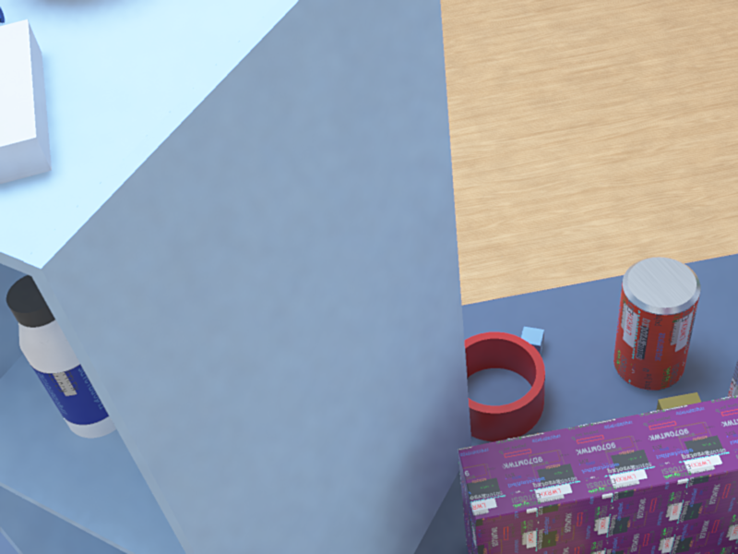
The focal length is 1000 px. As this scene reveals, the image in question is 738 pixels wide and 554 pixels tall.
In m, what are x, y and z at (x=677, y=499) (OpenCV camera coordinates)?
(0.225, 0.161, 0.727)

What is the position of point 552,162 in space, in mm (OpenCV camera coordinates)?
(392, -244, 2141)

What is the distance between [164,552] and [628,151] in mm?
1752

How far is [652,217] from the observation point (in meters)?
2.004

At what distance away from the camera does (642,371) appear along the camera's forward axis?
91.9 centimetres

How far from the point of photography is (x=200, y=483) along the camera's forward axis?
0.493 metres

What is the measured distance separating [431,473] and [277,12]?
49.7 centimetres

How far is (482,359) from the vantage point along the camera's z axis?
967 millimetres

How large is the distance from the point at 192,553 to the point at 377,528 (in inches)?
10.46

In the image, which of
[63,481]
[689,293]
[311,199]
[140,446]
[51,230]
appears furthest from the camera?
[689,293]

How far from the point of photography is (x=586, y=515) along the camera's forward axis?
2.379 ft

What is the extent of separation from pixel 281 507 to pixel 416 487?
242 millimetres

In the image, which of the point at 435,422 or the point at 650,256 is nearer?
the point at 435,422

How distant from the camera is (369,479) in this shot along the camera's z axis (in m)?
0.706

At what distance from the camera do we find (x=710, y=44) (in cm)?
234.2

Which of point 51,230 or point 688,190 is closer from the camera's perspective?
point 51,230

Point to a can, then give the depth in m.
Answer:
(655, 322), 0.863 m

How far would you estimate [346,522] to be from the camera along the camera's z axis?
2.267 feet
